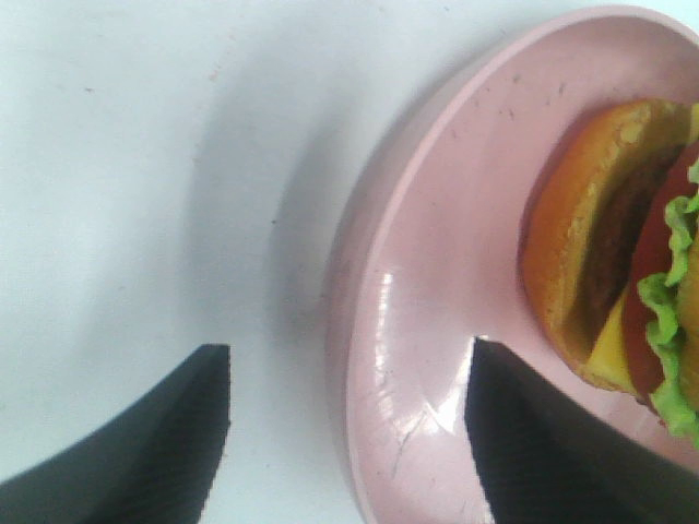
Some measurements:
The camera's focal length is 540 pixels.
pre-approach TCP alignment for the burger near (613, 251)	81 mm to the right / 9 mm up
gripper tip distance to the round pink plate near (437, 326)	75 mm
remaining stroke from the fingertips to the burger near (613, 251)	52 mm
